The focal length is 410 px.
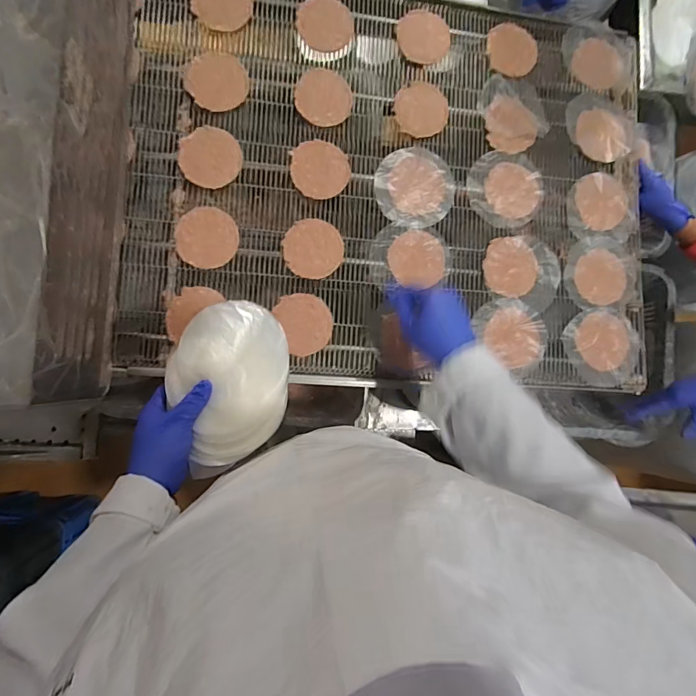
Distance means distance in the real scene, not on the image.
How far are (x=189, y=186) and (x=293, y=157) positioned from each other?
15.6 cm

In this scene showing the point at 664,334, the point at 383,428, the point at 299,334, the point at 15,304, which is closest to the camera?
the point at 15,304

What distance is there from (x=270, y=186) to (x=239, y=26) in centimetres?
24.5

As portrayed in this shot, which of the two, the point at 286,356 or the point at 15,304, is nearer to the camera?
the point at 15,304

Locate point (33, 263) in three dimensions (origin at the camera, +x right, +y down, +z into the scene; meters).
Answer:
(-0.280, -0.076, 0.361)

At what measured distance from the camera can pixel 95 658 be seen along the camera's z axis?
6.72 inches

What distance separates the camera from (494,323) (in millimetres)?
624

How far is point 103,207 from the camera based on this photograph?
1.534 ft

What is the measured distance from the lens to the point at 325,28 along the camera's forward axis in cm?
61.9

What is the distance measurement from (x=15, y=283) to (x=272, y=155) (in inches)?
15.03

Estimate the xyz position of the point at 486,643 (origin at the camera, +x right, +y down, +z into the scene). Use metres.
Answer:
(0.039, 0.084, 0.118)

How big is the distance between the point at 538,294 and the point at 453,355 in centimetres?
27.6

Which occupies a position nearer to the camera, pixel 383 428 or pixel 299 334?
pixel 299 334

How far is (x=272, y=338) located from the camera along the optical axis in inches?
18.69

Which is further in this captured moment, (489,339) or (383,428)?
(383,428)

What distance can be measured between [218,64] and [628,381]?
31.08 inches

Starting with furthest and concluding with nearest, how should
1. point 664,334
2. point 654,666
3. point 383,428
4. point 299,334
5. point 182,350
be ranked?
point 383,428
point 664,334
point 299,334
point 182,350
point 654,666

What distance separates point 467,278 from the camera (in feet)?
2.059

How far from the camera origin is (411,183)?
0.623m

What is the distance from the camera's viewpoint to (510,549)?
177 millimetres

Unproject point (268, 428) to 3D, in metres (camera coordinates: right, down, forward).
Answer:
(-0.089, 0.090, 0.462)

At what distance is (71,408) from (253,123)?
68.3cm

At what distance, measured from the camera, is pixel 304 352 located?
0.582 metres
